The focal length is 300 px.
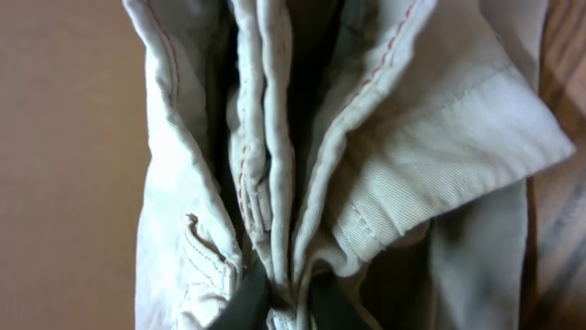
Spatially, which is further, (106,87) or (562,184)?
(106,87)

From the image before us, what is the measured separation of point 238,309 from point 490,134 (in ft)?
0.25

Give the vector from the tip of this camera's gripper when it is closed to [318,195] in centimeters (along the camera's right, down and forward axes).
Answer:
(0.7, -2.7, -1.9)

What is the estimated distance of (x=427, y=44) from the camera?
8.1 centimetres

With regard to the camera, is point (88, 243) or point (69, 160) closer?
point (69, 160)

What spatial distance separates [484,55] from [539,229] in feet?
0.18

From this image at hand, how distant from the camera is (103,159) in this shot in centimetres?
26.3

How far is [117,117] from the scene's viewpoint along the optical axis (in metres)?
0.26

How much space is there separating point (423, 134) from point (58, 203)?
29.8cm

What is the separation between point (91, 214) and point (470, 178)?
1.000 ft

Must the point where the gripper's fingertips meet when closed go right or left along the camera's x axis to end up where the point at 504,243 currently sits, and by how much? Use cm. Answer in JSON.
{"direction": "right", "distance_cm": 6.5}

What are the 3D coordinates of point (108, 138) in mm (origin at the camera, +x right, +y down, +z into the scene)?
(-161, -22, 261)

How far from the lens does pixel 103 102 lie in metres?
0.25

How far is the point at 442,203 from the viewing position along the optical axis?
78 mm

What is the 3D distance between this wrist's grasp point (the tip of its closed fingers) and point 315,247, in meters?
0.02

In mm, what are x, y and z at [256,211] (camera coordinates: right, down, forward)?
(-9, 13, 80)

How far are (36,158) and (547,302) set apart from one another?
0.32 metres

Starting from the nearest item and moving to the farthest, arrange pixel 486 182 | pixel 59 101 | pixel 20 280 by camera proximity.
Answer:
pixel 486 182 → pixel 59 101 → pixel 20 280

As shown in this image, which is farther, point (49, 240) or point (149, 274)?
point (49, 240)

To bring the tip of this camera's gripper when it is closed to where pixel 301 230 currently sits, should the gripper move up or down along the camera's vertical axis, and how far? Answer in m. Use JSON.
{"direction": "up", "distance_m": 0.017}

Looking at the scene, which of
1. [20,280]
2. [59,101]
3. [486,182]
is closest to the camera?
[486,182]

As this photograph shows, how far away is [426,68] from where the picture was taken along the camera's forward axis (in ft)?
0.27

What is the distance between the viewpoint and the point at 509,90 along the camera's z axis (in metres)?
0.08

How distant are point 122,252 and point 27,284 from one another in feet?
0.25

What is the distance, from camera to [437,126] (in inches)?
3.13

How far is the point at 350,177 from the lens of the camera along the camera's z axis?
0.269 feet

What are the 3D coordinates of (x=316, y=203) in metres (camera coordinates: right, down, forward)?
(0.007, 0.010, 0.076)
